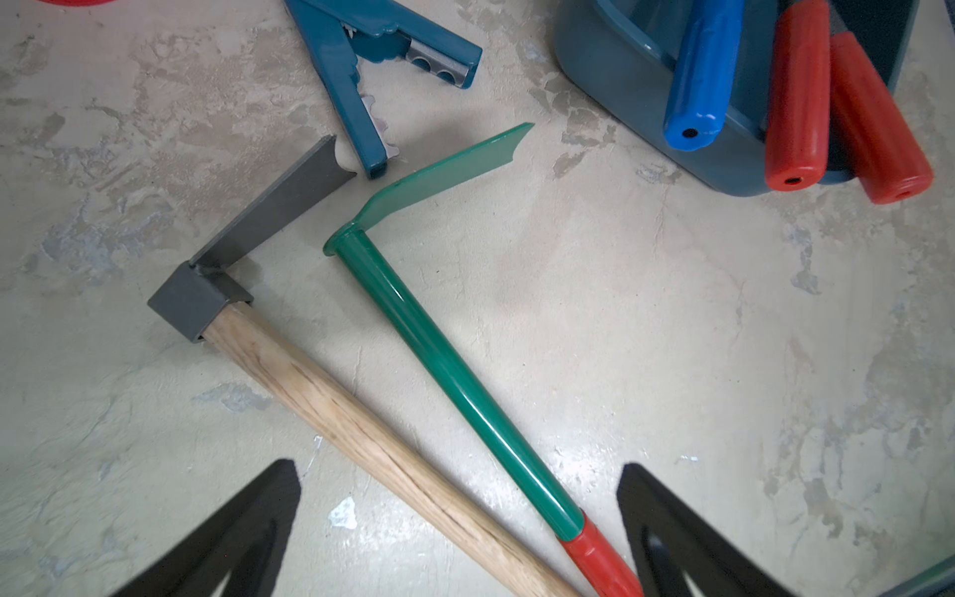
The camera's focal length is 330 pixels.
Q1. In the wrist cam, what up/down offset separates the end effector's pointing axis from the grey blade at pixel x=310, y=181? (Unit: inches) A rough figure will do.
A1. up 2 inches

Q2. the depth at the grey blade? (Unit: inches) A rough figure will do.
A2. 7 inches

Q3. Which way should I jog the tool to line it up with the grey blade, left or right?
A3. left

